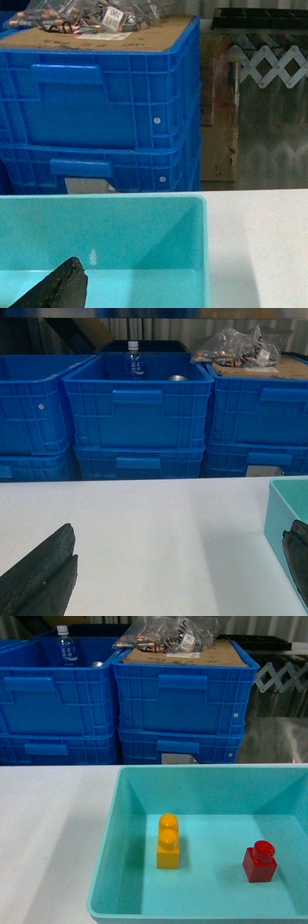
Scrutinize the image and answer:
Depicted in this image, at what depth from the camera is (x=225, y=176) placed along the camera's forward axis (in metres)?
1.126

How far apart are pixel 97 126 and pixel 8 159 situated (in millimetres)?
178

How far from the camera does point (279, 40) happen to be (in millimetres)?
1498

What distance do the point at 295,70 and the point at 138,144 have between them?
106.9 cm

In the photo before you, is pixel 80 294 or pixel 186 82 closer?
pixel 80 294

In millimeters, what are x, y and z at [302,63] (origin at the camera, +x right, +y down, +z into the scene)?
(576, -353, 1454)

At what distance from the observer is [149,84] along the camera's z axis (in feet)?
1.955

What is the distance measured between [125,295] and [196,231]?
0.340ft

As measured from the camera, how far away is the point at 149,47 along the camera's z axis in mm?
664

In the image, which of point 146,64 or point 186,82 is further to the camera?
point 186,82

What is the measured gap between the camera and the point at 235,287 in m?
0.421

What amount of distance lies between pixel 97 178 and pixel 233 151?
0.521 metres

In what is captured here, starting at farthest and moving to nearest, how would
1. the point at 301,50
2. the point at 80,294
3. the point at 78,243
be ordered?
1. the point at 301,50
2. the point at 78,243
3. the point at 80,294

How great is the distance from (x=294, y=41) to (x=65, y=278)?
5.196 ft

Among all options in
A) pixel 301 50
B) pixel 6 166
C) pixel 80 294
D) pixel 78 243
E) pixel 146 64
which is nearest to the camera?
pixel 80 294

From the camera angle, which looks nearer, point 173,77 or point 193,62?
point 173,77

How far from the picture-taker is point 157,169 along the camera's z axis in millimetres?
658

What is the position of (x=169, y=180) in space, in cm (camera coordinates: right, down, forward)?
(2.7, 4.7, 66.6)

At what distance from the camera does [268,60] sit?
57.67 inches

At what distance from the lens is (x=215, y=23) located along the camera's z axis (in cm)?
156.2

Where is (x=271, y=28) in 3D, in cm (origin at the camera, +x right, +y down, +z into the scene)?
(47.1, -50.9, 153.1)

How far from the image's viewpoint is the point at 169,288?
16.73 inches

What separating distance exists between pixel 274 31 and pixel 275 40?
0.125 feet
